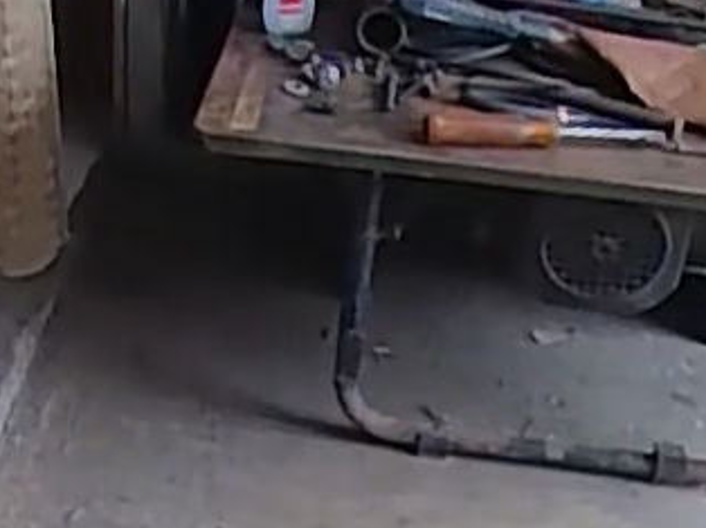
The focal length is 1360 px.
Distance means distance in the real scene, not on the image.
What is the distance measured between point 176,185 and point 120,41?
0.13 m

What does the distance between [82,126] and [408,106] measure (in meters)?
0.40

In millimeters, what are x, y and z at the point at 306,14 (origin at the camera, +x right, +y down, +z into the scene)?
(-30, -163, 882)

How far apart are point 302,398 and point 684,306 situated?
0.34 meters

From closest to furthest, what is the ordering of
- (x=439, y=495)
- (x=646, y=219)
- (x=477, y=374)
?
1. (x=646, y=219)
2. (x=439, y=495)
3. (x=477, y=374)

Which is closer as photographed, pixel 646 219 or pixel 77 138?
pixel 646 219

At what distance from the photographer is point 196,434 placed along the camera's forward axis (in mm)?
932

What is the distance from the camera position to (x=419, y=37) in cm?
88.0

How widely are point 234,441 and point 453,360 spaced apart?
19.0 cm

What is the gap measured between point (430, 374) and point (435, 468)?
0.10 meters

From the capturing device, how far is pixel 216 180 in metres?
1.16

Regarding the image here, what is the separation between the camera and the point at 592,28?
907 millimetres

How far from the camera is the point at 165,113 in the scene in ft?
3.72

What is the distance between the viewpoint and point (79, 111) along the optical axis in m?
1.13

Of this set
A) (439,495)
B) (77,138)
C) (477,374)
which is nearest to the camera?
(439,495)

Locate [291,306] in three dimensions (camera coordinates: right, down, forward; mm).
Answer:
(-48, 33, 1057)

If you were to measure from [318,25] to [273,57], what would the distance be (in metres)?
0.06

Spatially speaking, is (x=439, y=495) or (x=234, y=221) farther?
(x=234, y=221)

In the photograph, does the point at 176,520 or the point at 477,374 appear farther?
the point at 477,374

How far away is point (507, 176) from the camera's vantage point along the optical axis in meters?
0.81

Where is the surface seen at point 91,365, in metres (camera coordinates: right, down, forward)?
(-0.186, 0.072, 0.972)

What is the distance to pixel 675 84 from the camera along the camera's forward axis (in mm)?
876

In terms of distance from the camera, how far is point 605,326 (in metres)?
1.07
